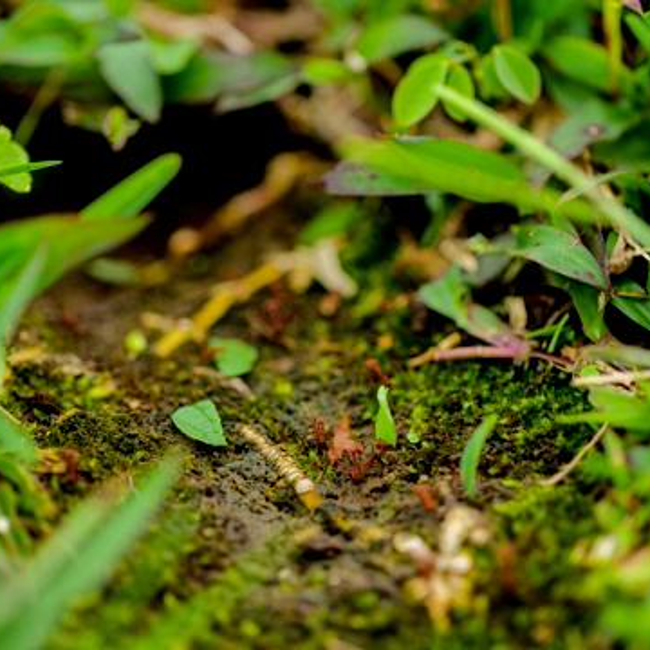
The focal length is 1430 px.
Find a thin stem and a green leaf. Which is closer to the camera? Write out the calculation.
Thin stem: at (607, 210), depth ≈ 17.1 cm
Green leaf: at (443, 174), depth ≈ 19.4 cm
Comparison: 17.1 < 19.4
Closer: thin stem
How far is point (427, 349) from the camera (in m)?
0.202
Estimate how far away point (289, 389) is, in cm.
20.0
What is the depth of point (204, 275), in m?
0.236
